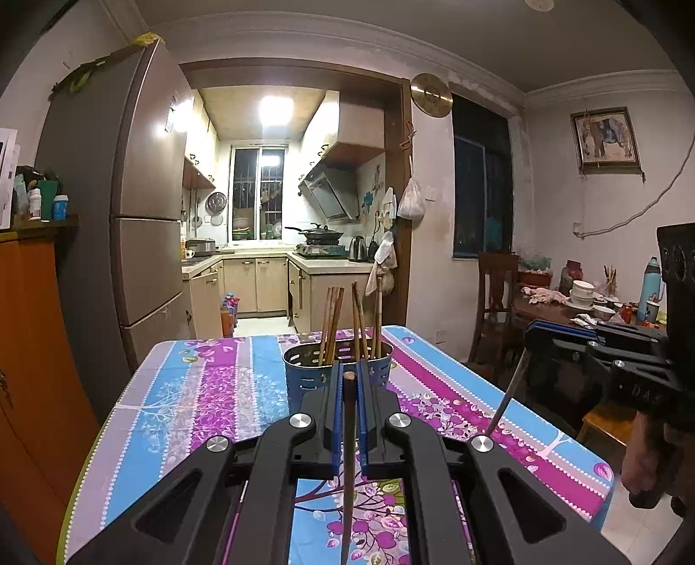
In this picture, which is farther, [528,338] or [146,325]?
[146,325]

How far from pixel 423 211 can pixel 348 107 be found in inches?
36.59

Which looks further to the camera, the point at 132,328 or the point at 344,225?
the point at 344,225

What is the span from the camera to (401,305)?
1.73 metres

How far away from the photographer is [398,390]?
492 millimetres

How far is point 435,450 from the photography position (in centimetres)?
6.3

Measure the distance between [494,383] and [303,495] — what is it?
172.9cm

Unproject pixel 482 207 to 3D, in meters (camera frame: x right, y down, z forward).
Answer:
(1.072, -0.612, 1.906)

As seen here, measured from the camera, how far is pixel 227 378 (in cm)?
49.8

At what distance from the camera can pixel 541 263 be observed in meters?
1.76

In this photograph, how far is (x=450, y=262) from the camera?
5.807 ft

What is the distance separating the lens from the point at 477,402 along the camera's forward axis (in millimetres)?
439

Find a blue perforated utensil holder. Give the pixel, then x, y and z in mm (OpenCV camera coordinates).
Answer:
(305, 371), at (-51, 106, 309)

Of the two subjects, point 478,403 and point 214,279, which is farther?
point 214,279

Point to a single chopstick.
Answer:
(347, 458)

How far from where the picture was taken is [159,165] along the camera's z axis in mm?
800

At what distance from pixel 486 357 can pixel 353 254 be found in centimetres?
135.2

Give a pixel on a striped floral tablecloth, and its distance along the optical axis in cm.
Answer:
(209, 393), 43.6 cm

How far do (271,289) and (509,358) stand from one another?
263.1cm

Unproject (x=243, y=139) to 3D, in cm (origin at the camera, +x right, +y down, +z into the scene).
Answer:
(-138.8, -194.0, 308.1)
